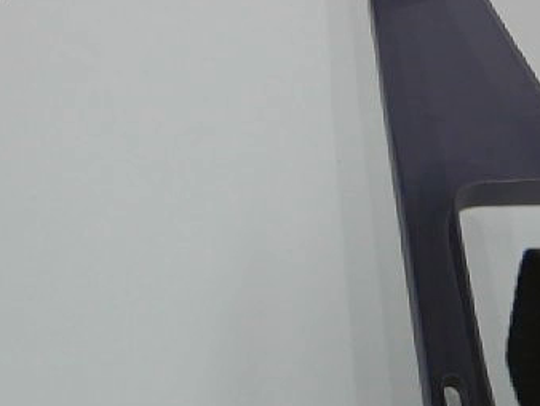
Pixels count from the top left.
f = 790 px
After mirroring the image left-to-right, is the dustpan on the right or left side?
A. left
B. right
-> A.
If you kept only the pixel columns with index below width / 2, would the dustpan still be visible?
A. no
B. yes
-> A.
